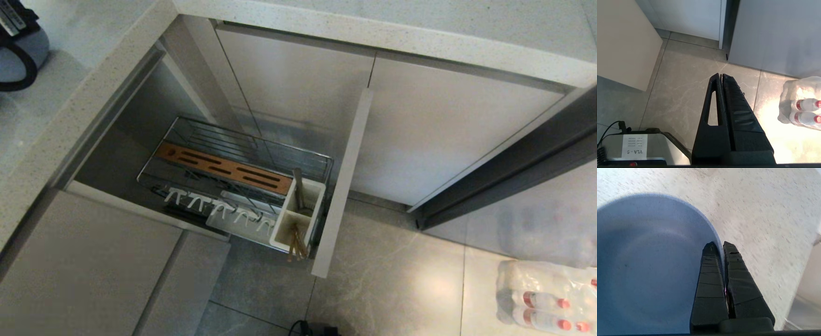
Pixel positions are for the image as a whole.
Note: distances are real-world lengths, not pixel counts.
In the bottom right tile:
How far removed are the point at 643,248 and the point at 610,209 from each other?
0.047 meters

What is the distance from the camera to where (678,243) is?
161mm

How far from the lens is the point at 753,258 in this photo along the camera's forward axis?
0.613 ft

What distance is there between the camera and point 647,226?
0.516 ft

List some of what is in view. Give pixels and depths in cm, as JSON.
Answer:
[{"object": "blue-grey bowl", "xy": [634, 265], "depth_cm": 15.4}, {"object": "countertop", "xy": [768, 214], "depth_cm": 21.7}]

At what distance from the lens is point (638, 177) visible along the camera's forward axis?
21.1 centimetres

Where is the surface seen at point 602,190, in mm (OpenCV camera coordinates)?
(-142, -82, 199)

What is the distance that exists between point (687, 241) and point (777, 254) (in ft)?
0.379

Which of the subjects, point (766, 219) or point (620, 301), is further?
point (766, 219)

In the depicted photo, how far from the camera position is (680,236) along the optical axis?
0.531ft

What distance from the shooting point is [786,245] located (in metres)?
0.201

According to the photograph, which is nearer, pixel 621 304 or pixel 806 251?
pixel 621 304

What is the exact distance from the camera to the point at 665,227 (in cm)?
16.0

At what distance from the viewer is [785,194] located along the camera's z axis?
23.3 cm

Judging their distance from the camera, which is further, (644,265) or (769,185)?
(769,185)

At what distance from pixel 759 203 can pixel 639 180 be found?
0.565ft

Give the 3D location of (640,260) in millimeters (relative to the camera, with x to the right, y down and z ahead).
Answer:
(-72, 9, 156)

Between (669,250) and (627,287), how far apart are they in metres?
0.055
